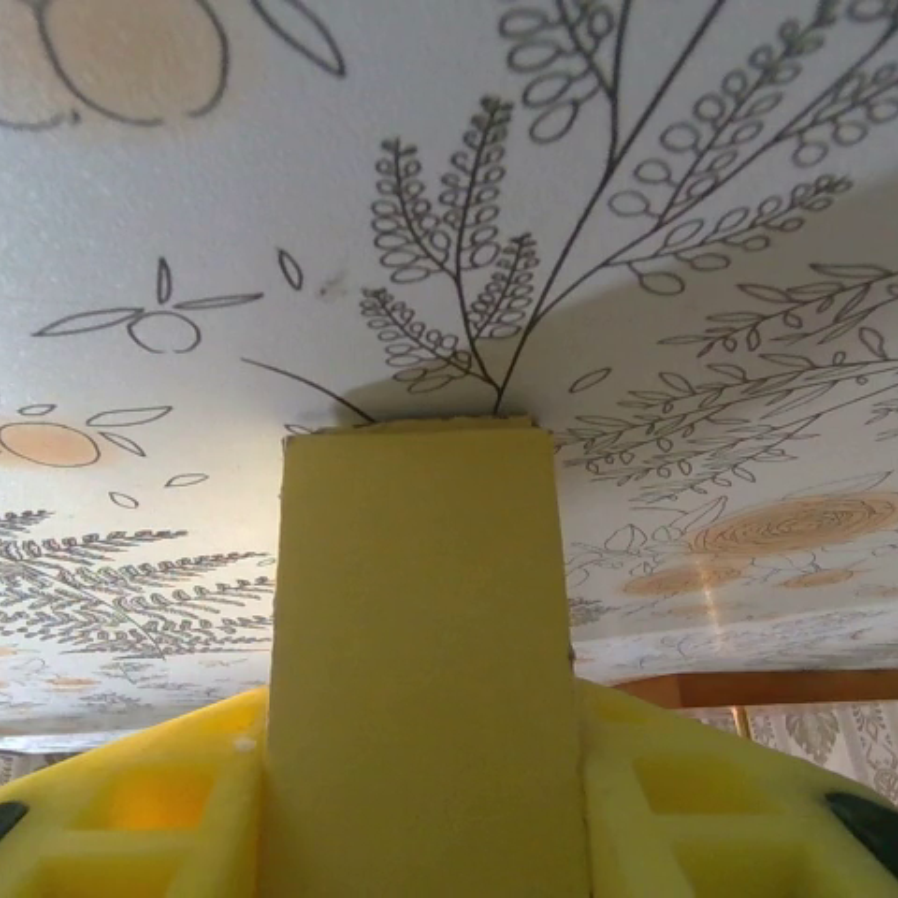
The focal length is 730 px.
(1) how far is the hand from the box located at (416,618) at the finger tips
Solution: 1.0 inches.
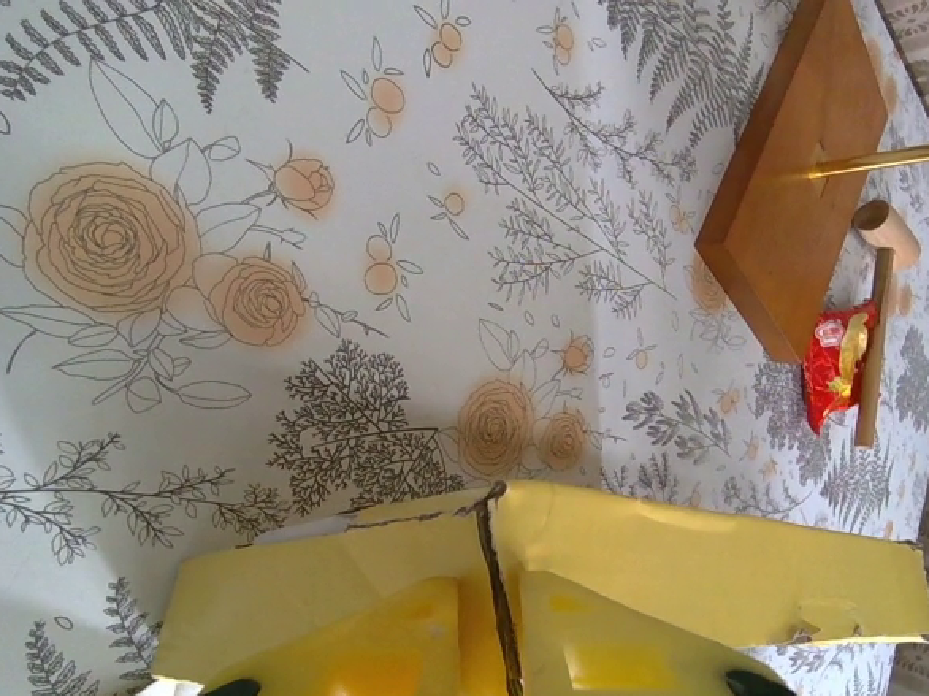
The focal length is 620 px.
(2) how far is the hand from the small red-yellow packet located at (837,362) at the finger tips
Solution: 15.7 inches.
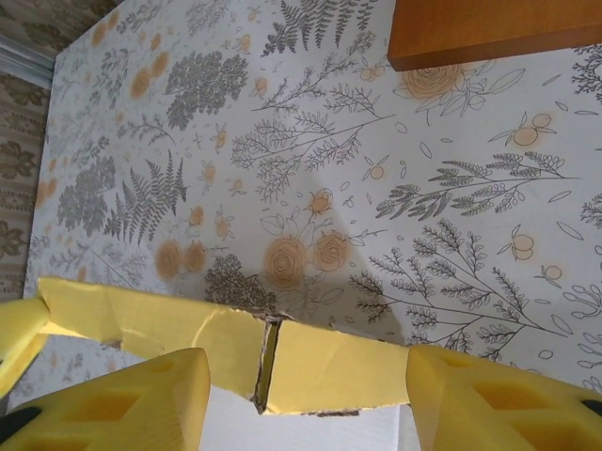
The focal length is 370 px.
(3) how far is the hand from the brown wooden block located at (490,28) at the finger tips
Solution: 8.4 inches.
